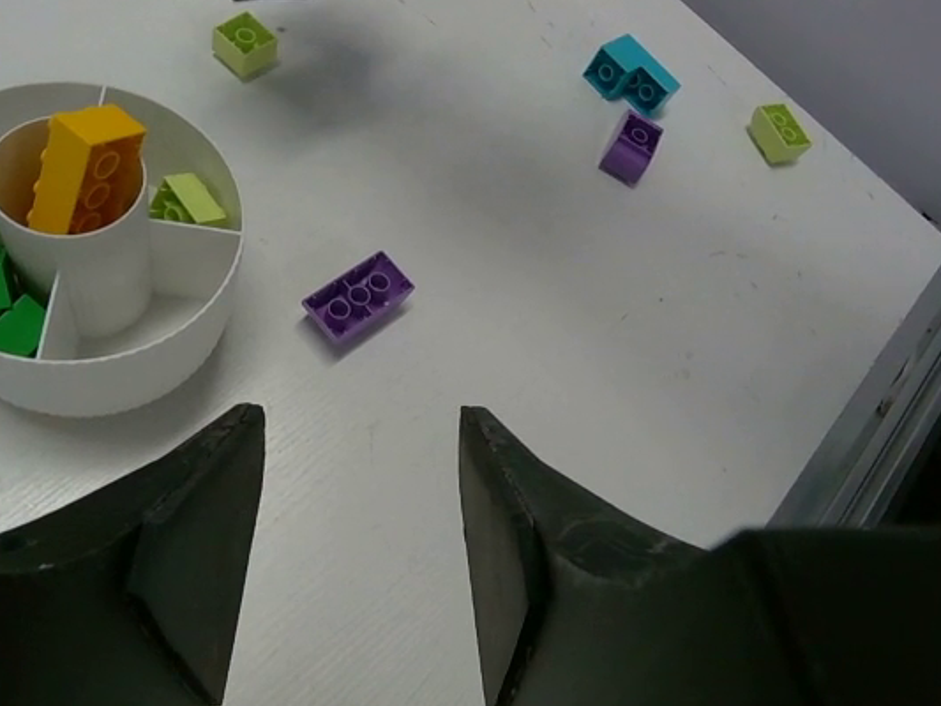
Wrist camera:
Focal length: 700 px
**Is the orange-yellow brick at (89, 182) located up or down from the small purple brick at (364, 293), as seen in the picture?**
up

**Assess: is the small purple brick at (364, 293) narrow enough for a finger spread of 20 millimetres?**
nope

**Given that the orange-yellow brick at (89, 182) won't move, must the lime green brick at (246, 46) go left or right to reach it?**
left

